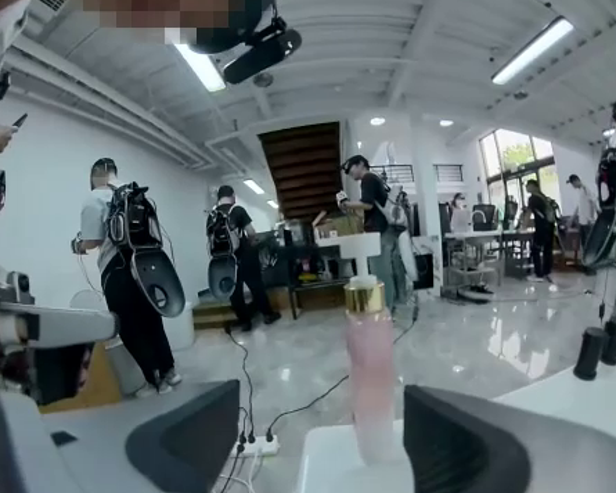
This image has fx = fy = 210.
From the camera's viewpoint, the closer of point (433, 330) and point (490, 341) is point (490, 341).
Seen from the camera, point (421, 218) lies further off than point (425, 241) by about 1.6 ft.
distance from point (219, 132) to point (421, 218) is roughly 10.4 ft
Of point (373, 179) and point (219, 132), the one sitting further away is point (219, 132).
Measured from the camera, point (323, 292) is 9.4 ft away.
